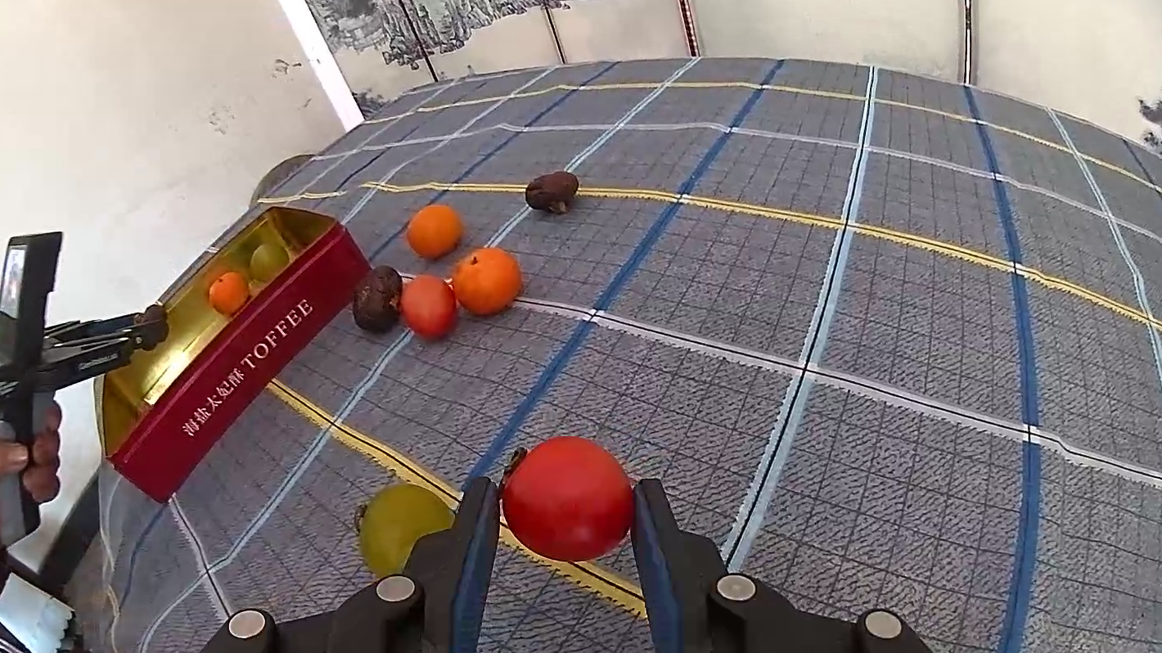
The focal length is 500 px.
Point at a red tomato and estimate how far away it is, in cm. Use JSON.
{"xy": [569, 496], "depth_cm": 11.1}
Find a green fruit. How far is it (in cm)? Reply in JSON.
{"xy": [403, 524], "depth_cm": 16.0}
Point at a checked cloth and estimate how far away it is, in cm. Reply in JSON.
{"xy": [894, 339], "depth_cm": 18.4}
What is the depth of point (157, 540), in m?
0.228
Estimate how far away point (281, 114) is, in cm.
152.6
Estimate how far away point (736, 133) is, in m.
0.338
